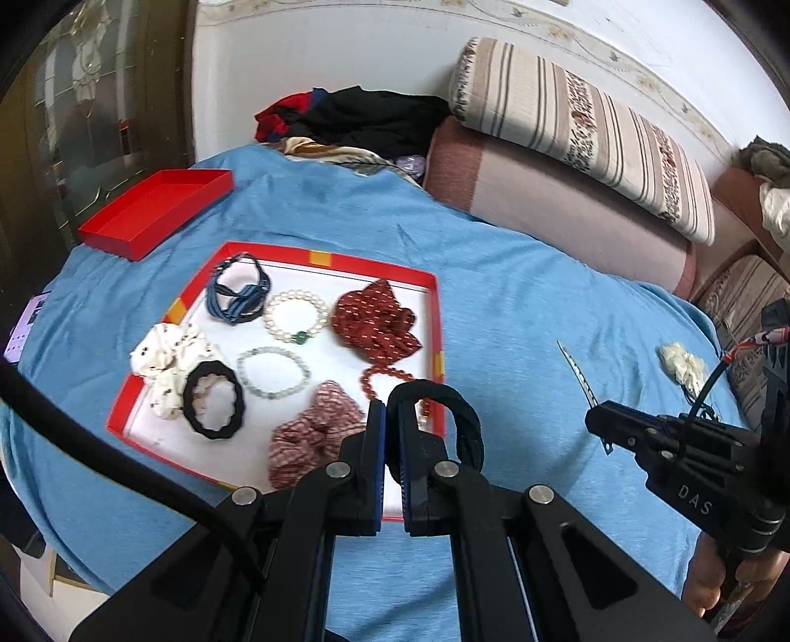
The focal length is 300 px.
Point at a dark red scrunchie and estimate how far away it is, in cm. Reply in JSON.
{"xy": [369, 319], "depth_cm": 26.4}
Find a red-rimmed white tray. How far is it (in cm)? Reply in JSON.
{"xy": [234, 462], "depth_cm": 18.9}
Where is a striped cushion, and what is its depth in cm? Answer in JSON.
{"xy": [508, 92], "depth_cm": 41.3}
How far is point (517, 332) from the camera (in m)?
0.346
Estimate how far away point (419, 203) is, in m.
0.535
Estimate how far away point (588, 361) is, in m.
0.341
